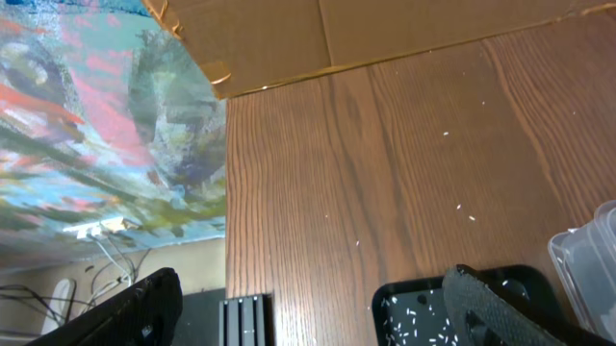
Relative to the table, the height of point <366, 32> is 3 inches.
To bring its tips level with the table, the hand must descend 13 inches.
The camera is 17 inches above the table.
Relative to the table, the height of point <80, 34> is 7 inches.
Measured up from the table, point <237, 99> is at 0 inches.
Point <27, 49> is 7 inches above the table.
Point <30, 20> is 8 inches above the table.
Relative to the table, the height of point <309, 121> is 0 inches.
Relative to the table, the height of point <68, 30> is 7 inches.
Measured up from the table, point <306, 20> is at 4 inches.
